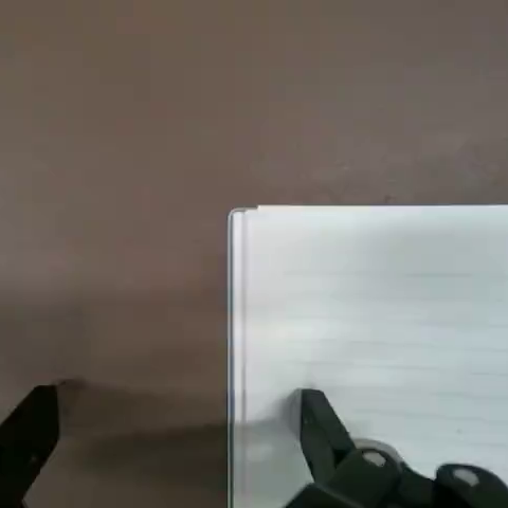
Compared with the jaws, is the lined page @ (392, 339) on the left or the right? right
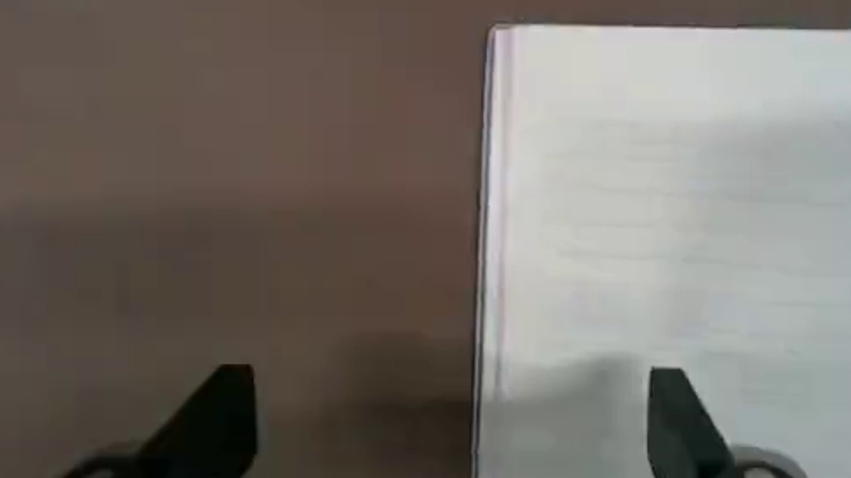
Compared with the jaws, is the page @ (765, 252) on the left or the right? right
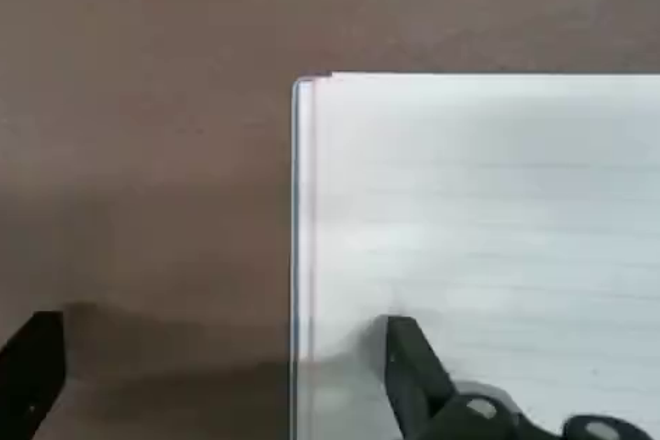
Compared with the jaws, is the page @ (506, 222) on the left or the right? right
